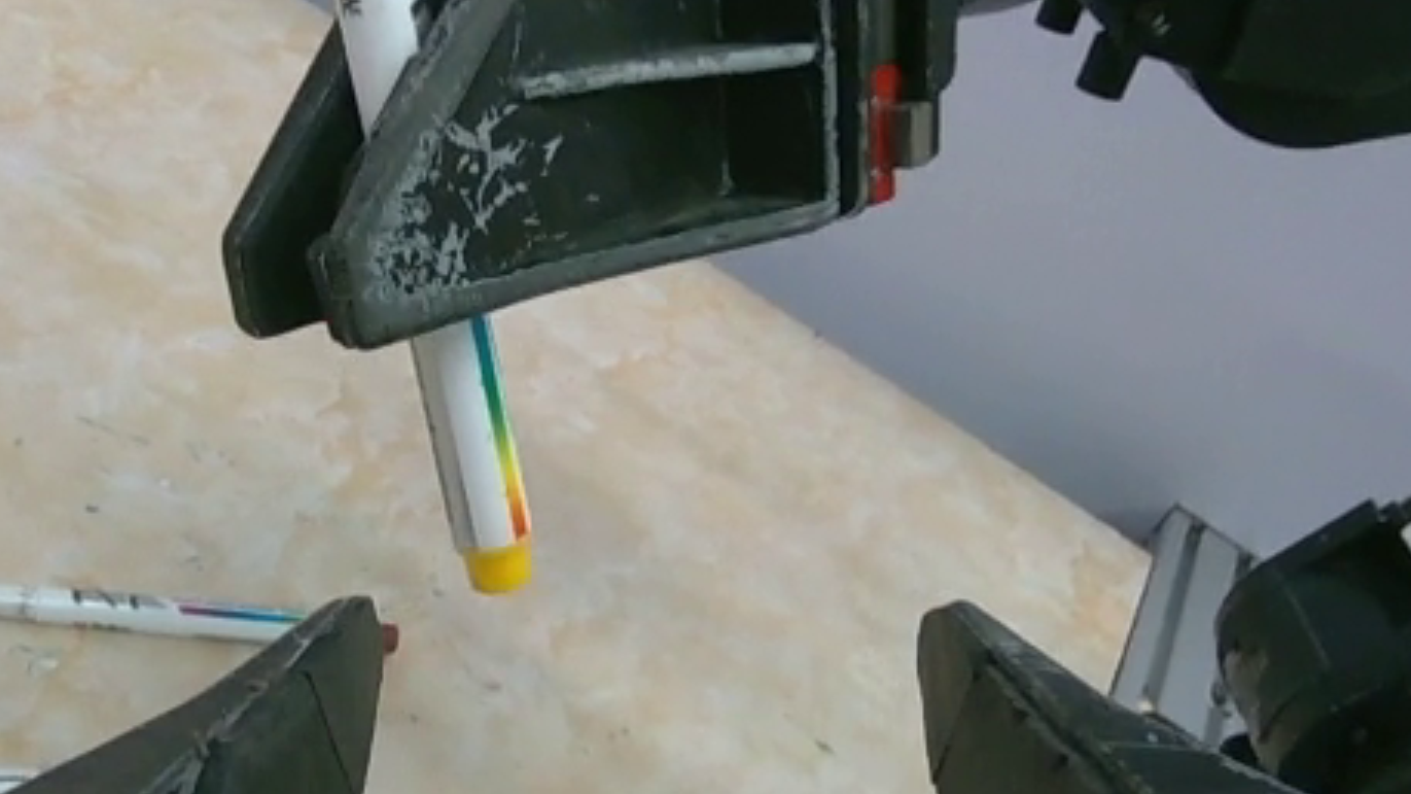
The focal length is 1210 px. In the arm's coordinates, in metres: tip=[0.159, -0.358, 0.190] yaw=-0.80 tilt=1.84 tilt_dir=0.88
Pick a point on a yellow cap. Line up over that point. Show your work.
Yellow cap: pixel (495, 573)
Spot straight below the gripper: below the image
Gap right in the image ≈ -0.019 m
Gap up in the image ≈ 0.013 m
Image right, in the arm's axes = (cos(yaw), sin(yaw)) = (cos(-0.80), sin(-0.80)) = (0.697, -0.717)
Image up, in the arm's axes = (-sin(yaw), cos(yaw)) = (0.717, 0.697)
Move = gap right × image right + gap up × image up = -0.019 × (0.697, -0.717) + 0.013 × (0.717, 0.697) = (-0.004, 0.023) m
Goal = tip + move = (0.159, -0.358) + (-0.004, 0.023) = (0.155, -0.335) m
Length of the move = √((-0.004)² + 0.023²) = 0.023 m
Lined up already (within 0.02 m)? 0.023 ≥ 0.02, so no
